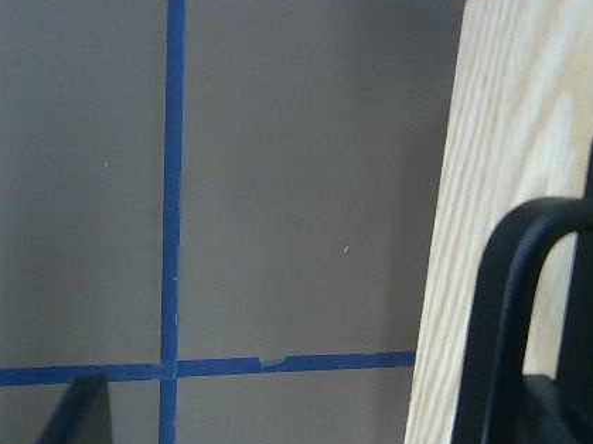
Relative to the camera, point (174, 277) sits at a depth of 37 centimetres.
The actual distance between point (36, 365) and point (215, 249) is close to 12 centimetres.
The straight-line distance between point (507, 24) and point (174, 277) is 22 centimetres.
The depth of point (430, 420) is 27 centimetres.
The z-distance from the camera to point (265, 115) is 38 centimetres.
